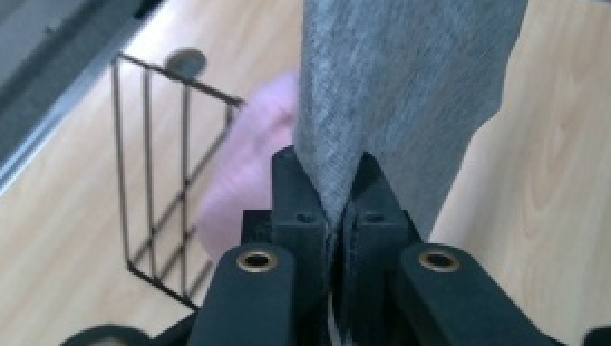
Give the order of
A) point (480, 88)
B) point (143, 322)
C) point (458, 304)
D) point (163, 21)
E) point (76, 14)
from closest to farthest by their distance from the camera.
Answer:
point (458, 304)
point (480, 88)
point (143, 322)
point (163, 21)
point (76, 14)

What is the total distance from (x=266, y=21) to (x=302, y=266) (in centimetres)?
50.6

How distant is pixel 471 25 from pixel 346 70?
8.1cm

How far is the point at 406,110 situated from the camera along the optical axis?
0.443 ft

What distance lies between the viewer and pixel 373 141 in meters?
0.12

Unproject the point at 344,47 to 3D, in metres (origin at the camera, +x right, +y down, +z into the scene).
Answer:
(0.007, -0.022, 0.085)

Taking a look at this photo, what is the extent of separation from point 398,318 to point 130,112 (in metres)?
0.47

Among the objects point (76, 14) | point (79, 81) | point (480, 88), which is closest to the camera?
point (480, 88)

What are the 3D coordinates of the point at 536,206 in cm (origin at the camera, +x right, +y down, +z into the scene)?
(19.0, 2.7, 41.6)

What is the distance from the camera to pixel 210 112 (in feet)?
1.61

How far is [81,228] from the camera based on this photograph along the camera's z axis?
0.44 metres

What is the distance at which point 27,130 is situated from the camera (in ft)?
4.07

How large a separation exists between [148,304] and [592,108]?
43.3cm

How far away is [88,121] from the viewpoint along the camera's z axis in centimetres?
49.8

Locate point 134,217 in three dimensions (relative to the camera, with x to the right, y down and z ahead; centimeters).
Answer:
(-15.9, 4.1, 43.9)

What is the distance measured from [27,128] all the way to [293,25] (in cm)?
101.7

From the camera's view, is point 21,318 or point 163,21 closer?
point 21,318

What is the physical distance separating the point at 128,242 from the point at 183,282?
0.216 ft

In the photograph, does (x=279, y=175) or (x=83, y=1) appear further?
(x=83, y=1)

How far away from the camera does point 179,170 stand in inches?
18.12

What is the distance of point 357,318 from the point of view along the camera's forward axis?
0.09 metres

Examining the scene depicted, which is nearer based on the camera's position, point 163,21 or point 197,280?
point 197,280

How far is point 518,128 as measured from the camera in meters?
0.45
